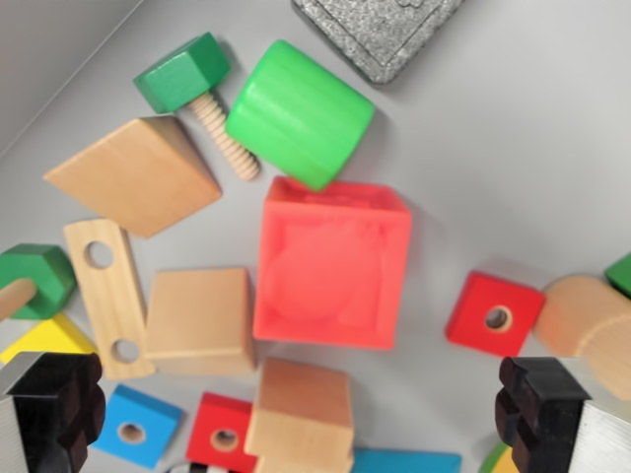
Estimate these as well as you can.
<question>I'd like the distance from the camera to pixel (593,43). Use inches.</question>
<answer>8.4 in</answer>
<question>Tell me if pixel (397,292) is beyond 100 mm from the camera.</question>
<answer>yes</answer>
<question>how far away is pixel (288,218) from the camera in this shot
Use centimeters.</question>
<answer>18.1 cm</answer>
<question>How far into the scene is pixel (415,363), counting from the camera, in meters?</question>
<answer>0.257 m</answer>
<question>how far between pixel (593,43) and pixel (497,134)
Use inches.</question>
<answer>2.1 in</answer>
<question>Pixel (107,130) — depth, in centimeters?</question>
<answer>22.0 cm</answer>
